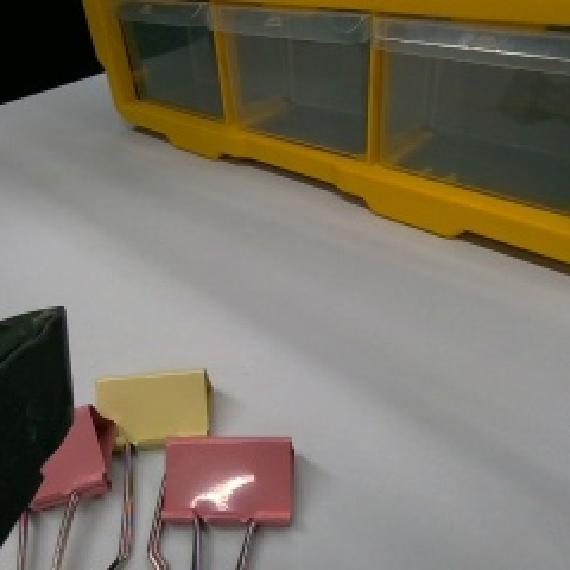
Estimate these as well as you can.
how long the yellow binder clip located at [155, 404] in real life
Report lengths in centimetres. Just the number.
4.0
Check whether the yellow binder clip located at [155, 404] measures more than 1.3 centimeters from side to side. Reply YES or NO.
YES
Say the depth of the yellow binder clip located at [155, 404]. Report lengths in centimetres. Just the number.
19.0
